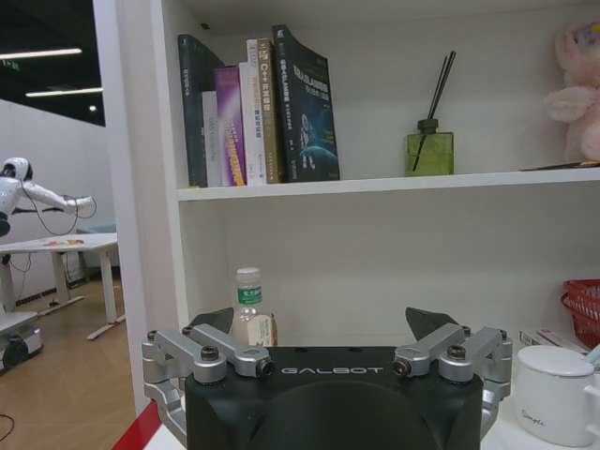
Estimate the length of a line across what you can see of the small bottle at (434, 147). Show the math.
True size ≈ 9.1 cm
Edge pixels: (407, 147), (453, 147)
Size in the image = 453 - 407 = 46 px
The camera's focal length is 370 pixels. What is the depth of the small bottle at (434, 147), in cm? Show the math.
Distance = focal length · true size / size in the image = 370 · 9.1 / 46 = 73.2 cm
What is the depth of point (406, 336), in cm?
82.6
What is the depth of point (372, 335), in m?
0.836
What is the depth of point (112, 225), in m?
4.312
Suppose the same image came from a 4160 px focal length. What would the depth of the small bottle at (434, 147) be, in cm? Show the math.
Distance = focal length · true size / size in the image = 4160 · 9.1 / 46 = 823.0 cm
